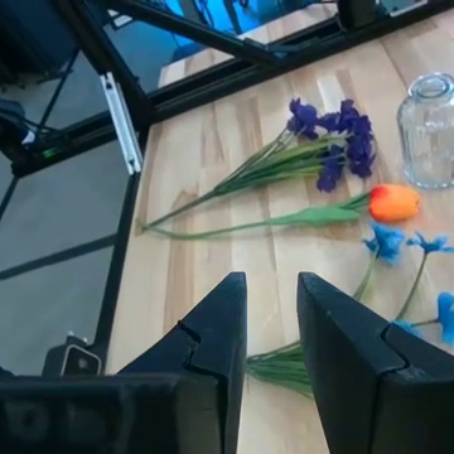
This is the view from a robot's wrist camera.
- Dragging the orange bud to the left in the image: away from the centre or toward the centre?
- Toward the centre.
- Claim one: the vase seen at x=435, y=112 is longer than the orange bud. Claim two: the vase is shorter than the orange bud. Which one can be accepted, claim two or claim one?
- Claim one.
